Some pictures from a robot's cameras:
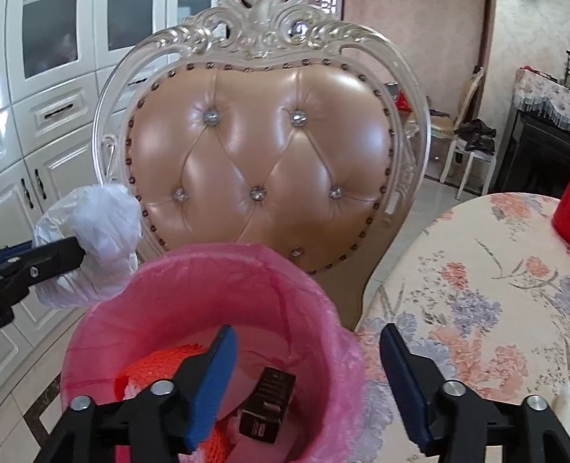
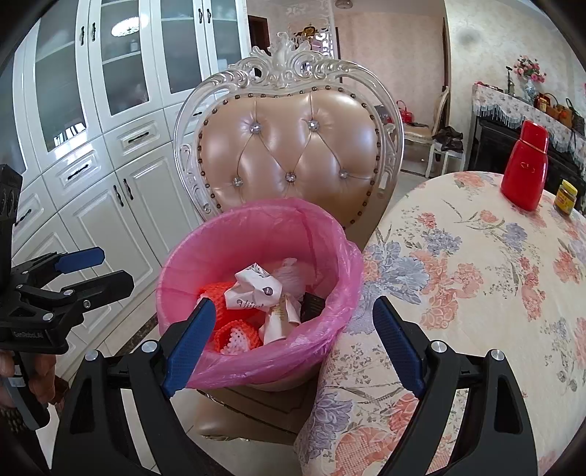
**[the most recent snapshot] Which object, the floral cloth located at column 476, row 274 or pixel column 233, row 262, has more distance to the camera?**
pixel column 233, row 262

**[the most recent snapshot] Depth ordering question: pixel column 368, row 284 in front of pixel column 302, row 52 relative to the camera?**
yes

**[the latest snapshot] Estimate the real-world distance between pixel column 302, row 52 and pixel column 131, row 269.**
53.3 inches

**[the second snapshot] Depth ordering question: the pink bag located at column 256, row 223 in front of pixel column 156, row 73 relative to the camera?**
yes

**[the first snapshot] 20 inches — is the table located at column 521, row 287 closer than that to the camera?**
yes

